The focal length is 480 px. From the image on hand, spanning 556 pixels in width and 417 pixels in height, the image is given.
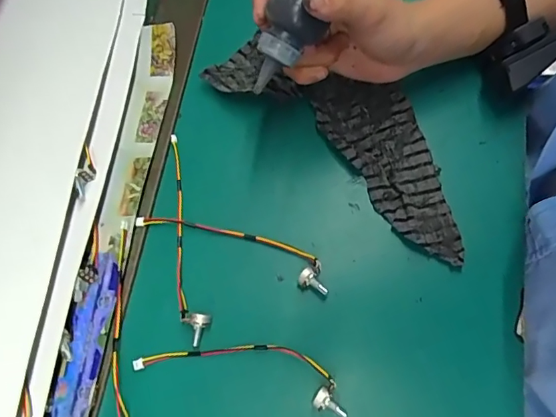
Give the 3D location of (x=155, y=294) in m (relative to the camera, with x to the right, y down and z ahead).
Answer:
(-0.097, 0.068, 0.379)

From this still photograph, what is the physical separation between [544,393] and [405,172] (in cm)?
19.0

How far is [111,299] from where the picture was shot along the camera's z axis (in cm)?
37.6

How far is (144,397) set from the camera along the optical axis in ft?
1.165

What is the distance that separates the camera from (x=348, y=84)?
1.370 feet

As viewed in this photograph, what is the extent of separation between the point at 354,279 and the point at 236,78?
0.678 feet

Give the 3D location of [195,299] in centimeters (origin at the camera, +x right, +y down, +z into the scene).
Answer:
(-6.4, 7.1, 37.5)

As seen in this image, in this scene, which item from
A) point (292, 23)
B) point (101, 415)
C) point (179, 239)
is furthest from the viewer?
point (179, 239)

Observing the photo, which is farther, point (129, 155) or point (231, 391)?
point (129, 155)

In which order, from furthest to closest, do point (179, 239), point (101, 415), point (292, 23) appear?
point (179, 239) → point (101, 415) → point (292, 23)

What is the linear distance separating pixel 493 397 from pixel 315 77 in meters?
0.273

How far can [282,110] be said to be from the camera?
0.419 metres

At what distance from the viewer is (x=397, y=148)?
402 millimetres

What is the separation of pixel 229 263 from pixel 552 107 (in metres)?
0.293

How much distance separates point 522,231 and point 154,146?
12.38 inches

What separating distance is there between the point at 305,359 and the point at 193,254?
0.396 feet

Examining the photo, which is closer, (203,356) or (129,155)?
(203,356)

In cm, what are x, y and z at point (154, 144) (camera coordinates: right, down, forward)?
(-10.8, -5.6, 42.0)

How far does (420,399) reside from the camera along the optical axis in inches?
13.75

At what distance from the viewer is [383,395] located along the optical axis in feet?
1.155

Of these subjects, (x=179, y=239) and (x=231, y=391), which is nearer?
(x=231, y=391)

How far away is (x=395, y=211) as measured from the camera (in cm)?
38.4

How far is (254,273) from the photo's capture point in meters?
0.380
